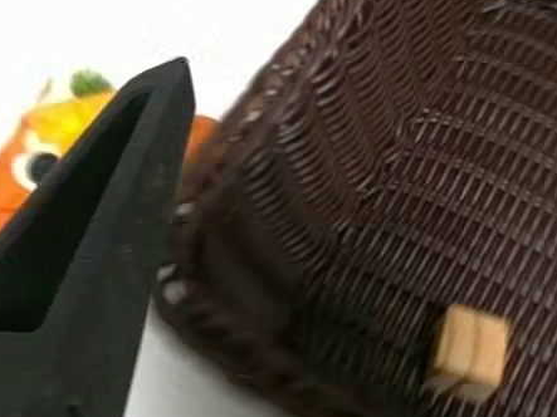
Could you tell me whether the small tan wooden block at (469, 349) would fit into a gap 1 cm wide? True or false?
False

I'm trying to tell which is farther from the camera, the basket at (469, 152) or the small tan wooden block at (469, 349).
The basket

